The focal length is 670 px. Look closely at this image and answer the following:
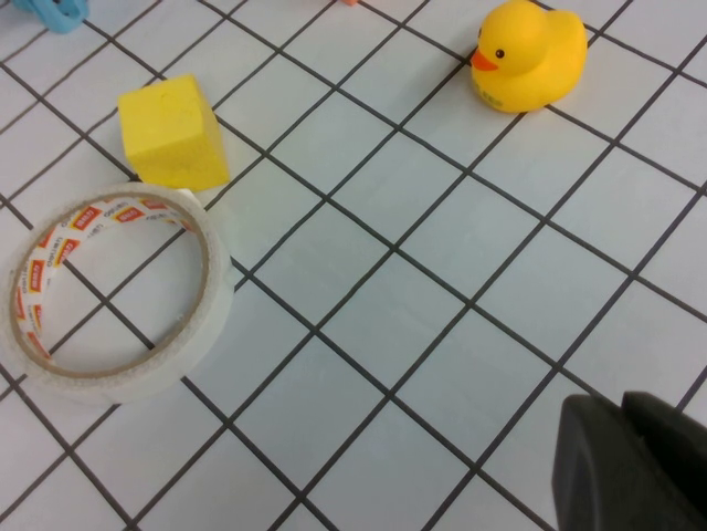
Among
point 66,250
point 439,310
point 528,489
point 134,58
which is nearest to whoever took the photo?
point 528,489

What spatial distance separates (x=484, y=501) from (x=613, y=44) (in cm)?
20.9

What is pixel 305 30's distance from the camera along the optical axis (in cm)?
33.8

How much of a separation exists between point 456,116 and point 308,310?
0.363 feet

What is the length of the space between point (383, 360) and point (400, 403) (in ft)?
0.058

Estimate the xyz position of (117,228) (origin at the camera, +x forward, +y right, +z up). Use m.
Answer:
(0.295, -0.104, 0.019)

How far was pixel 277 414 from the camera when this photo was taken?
0.248m

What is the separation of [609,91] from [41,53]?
283 mm

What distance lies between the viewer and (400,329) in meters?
0.257

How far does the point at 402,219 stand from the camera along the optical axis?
0.913ft

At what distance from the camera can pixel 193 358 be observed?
257 mm

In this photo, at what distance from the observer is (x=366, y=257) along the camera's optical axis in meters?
0.273

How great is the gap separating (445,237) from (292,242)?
6.4cm

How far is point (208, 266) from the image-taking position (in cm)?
26.6

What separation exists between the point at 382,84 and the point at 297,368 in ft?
0.464

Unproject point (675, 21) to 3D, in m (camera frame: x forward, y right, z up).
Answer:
(0.307, 0.145, 0.113)

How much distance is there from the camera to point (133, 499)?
0.792ft

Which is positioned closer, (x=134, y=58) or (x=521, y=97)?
(x=521, y=97)

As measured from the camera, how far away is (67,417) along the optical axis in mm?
259

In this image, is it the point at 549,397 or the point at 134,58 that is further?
the point at 134,58

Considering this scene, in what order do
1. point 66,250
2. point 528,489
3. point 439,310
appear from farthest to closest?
point 66,250, point 439,310, point 528,489

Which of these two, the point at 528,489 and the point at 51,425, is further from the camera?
the point at 51,425

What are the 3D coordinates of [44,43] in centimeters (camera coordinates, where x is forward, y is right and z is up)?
(35.7, -16.4, 12.0)
